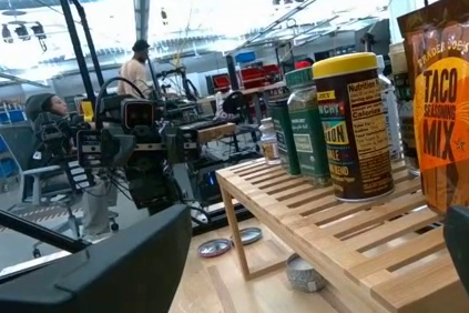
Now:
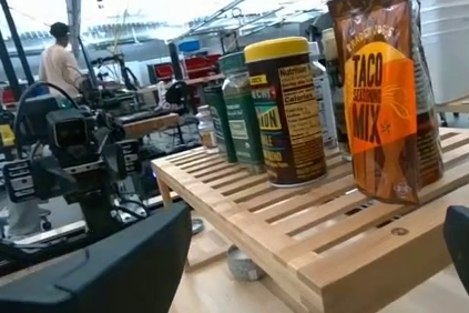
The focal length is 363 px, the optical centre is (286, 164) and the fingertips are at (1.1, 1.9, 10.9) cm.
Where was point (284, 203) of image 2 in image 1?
[351, 218]
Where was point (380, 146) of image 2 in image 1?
[454, 163]
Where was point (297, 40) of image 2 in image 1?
[366, 56]
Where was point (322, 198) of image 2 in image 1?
[390, 214]
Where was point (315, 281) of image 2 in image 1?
[390, 301]
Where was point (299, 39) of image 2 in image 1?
[368, 54]
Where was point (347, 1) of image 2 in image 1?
[419, 17]
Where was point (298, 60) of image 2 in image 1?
[367, 76]
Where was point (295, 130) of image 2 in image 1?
[362, 145]
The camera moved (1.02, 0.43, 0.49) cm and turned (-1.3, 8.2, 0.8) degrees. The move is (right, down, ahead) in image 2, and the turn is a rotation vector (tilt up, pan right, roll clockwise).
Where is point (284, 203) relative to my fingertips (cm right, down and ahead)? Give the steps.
In image 1: (351, 218)
Lens distortion: small
Without the rotation = (351, 218) rotated by (1.3, -8.2, -0.8) degrees = (299, 208)
Disparity in x = 299 - 284 = 15 px
Pixels from centre = 299 - 286 = 13 px
Depth = (focal length * move right - pixels from centre * move ahead) / disparity = (363 * 1.02 - 13 * 0.49) / 15 = (370.26 - 6.37) / 15 = 363.89 / 15 = 24.3 cm
Right of the camera = (x - centre x) * depth / focal length = (284 - 286) * 24.3 / 363 = -0.1 cm
Down from the camera = (y - centre y) * depth / focal length = (203 - 164) * 24.3 / 363 = 2.6 cm
Offset = (right, down, depth) - fingertips = (-0.1, 2.6, 24.3) - (1.1, 1.9, 10.9) = (-1.2, 0.7, 13.4) cm
Between the fingers? no
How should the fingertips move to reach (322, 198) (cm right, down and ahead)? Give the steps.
In image 1: (390, 214)
Lens distortion: small
Without the rotation = (390, 214) rotated by (1.3, -8.2, -0.8) degrees = (336, 203)
Disparity in x = 336 - 322 = 14 px
Pixels from centre = 336 - 286 = 50 px
Depth = (focal length * move right - pixels from centre * move ahead) / disparity = (363 * 1.02 - 50 * 0.49) / 14 = (370.26 - 24.5) / 14 = 345.76 / 14 = 24.7 cm
Right of the camera = (x - centre x) * depth / focal length = (322 - 286) * 24.7 / 363 = 2.4 cm
Down from the camera = (y - centre y) * depth / focal length = (198 - 164) * 24.7 / 363 = 2.3 cm
Offset = (right, down, depth) - fingertips = (2.4, 2.3, 24.7) - (1.1, 1.9, 10.9) = (1.3, 0.4, 13.8) cm
Between the fingers? no
